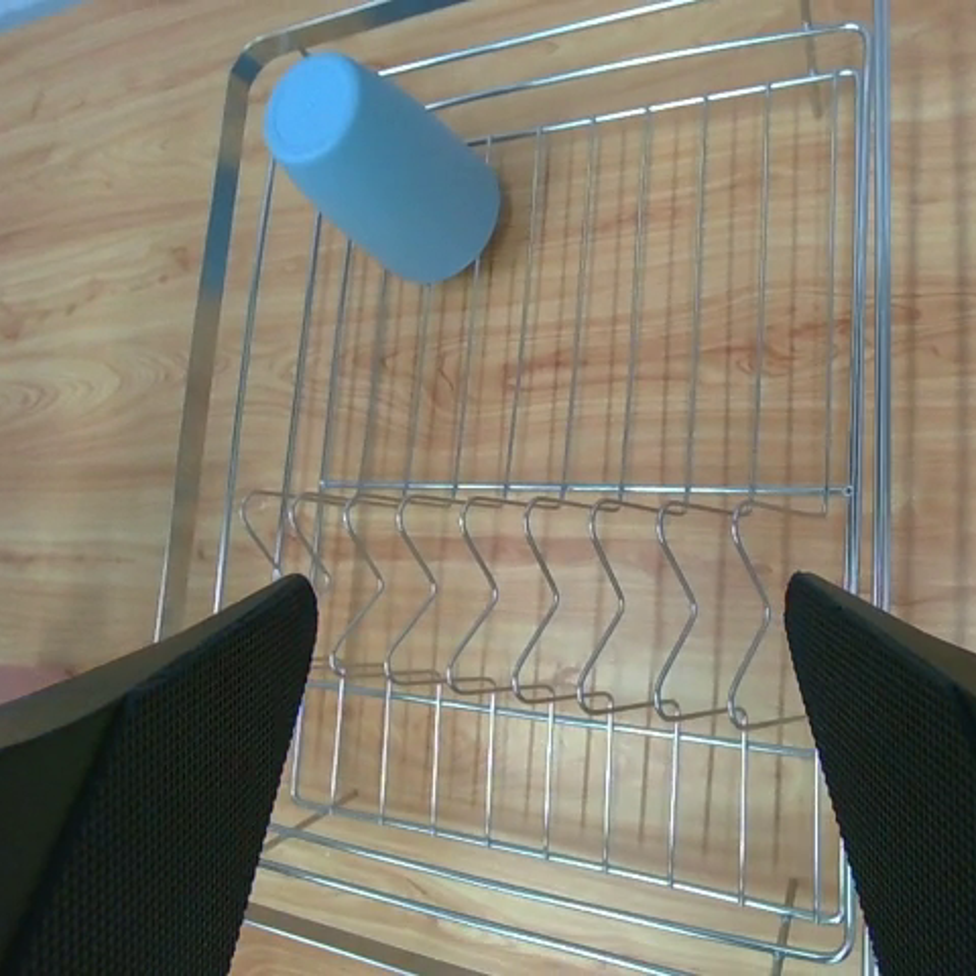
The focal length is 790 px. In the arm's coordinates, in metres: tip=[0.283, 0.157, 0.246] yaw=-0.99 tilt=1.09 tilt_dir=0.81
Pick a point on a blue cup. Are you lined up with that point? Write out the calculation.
Blue cup: at (377, 163)
Going straight down, the gripper lands at: (761, 611)
Error right in the image ≈ -0.132 m
Error up in the image ≈ 0.188 m
Image right, in the arm's axes = (cos(yaw), sin(yaw)) = (cos(-0.99), sin(-0.99)) = (0.549, -0.836)
Image up, in the arm's axes = (-sin(yaw), cos(yaw)) = (0.836, 0.549)
Move = error right × image right + error up × image up = -0.132 × (0.549, -0.836) + 0.188 × (0.836, 0.549) = (0.085, 0.214) m
Target = tip + move = (0.283, 0.157) + (0.085, 0.214) = (0.368, 0.371) m
Distance to move = √(0.085² + 0.214²) = 0.230 m
Lined up (within 0.02 m)? 0.230 ≥ 0.02, so no
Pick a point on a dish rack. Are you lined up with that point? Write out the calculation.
Dish rack: at (550, 472)
Going straight down, the gripper lands at: (761, 611)
Error right in the image ≈ -0.105 m
Error up in the image ≈ 0.072 m
Image right, in the arm's axes = (cos(yaw), sin(yaw)) = (cos(-0.99), sin(-0.99)) = (0.549, -0.836)
Image up, in the arm's axes = (-sin(yaw), cos(yaw)) = (0.836, 0.549)
Move = error right × image right + error up × image up = -0.105 × (0.549, -0.836) + 0.072 × (0.836, 0.549) = (0.003, 0.127) m
Target = tip + move = (0.283, 0.157) + (0.003, 0.127) = (0.286, 0.284) m
Distance to move = √(0.003² + 0.127²) = 0.127 m
Lined up (within 0.02 m)? 0.127 ≥ 0.02, so no
